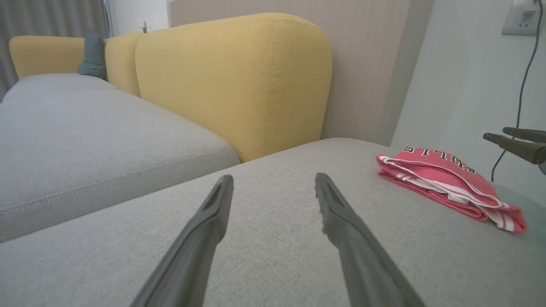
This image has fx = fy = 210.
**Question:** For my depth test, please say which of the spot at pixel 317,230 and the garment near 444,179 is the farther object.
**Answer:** The garment near 444,179 sits farther back.

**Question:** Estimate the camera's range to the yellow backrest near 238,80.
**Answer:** 56.6 cm from the camera.

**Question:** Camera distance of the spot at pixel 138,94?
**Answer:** The depth is 128.7 cm.

